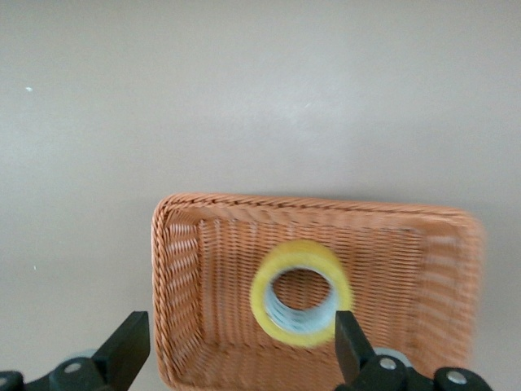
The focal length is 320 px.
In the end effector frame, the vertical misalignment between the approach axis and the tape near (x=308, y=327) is 11.0 centimeters down.
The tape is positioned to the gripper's right.
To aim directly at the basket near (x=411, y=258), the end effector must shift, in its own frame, down.
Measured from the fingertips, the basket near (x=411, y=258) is 29.1 centimeters away.
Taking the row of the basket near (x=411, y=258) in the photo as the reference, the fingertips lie below it.
